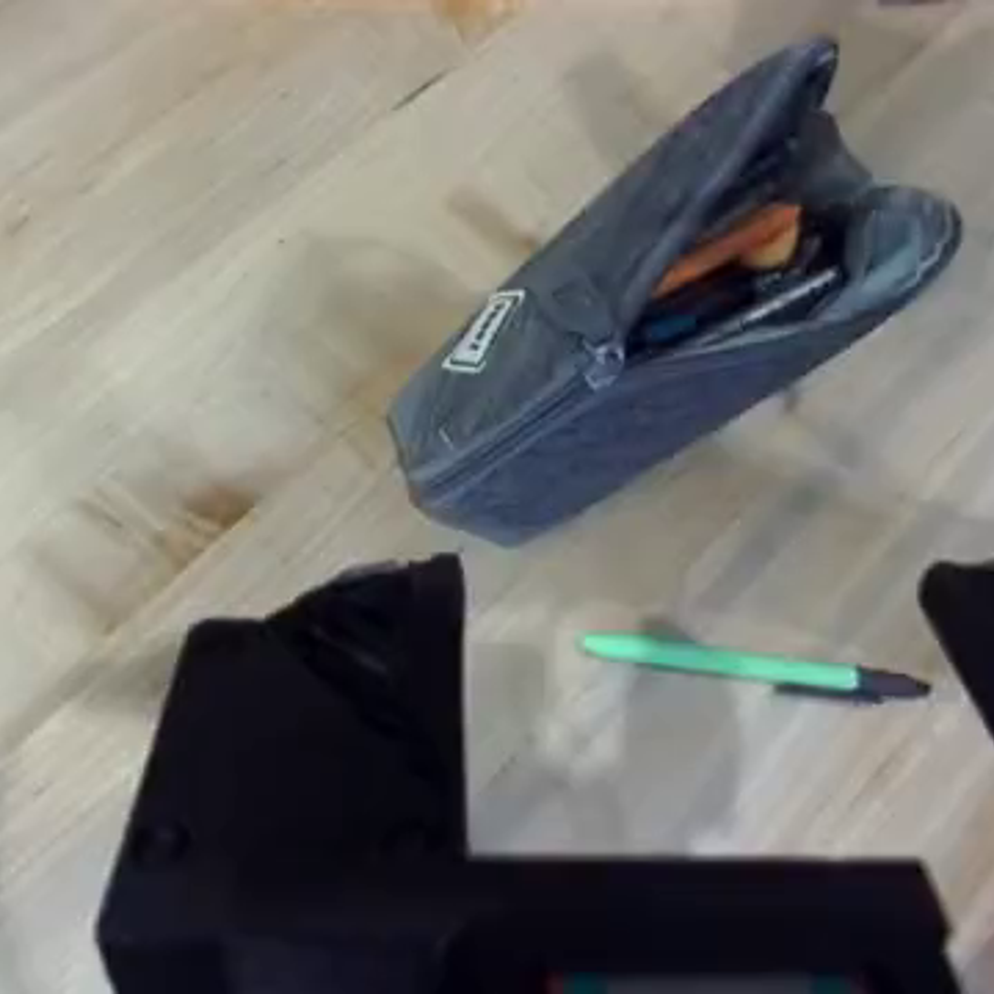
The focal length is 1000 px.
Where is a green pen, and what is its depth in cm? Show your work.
Position in the image: (752, 664)
Edge pixels: (580, 642), (927, 693)
Size in pixels = √((927 − 580)² + (693 − 642)²) = 351 px
True size ≈ 14.6 cm
Depth = focal length × true size / size in pixels = 1000 × 14.6 / 351 = 41.6 cm
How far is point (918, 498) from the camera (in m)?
0.44
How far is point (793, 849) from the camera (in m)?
0.40
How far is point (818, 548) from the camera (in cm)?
42.4
